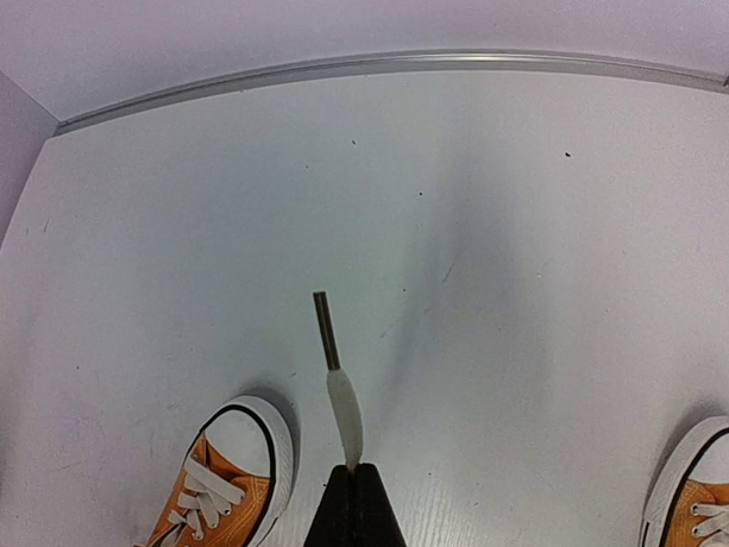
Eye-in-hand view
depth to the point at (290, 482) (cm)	28
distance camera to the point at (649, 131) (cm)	32
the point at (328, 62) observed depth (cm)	46
